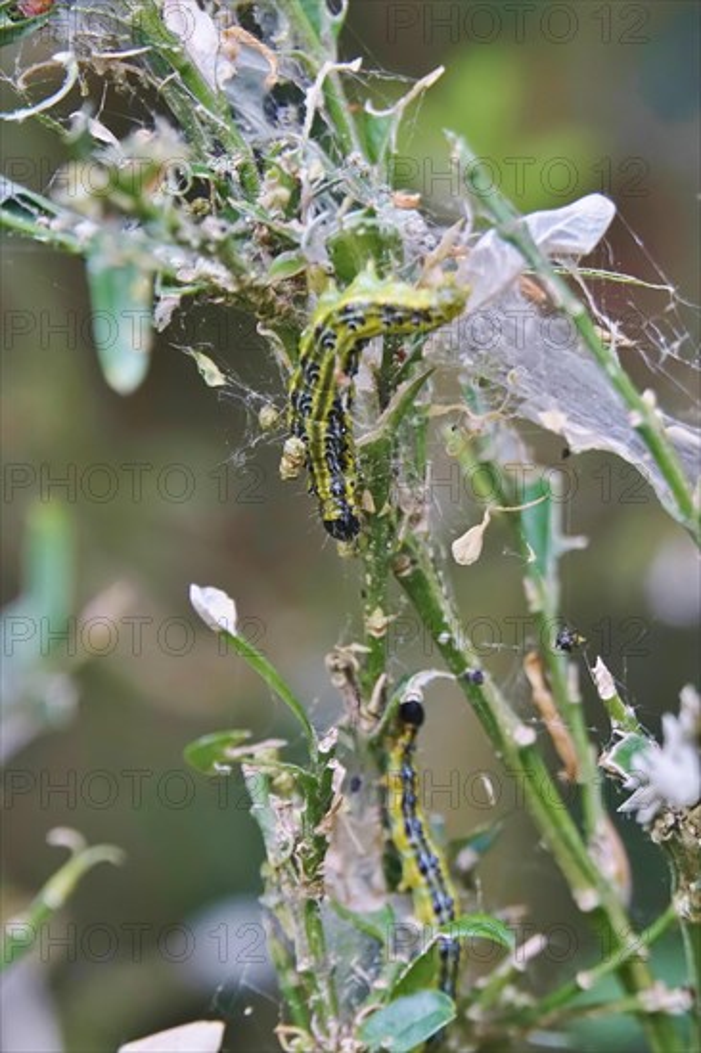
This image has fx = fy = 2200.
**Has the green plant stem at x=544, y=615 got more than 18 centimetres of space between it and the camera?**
yes

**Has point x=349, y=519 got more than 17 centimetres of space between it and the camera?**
yes

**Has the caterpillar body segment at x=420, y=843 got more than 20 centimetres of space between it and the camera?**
yes

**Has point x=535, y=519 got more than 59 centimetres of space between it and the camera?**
no

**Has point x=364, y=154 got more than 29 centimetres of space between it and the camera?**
no

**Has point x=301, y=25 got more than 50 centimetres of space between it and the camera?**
no

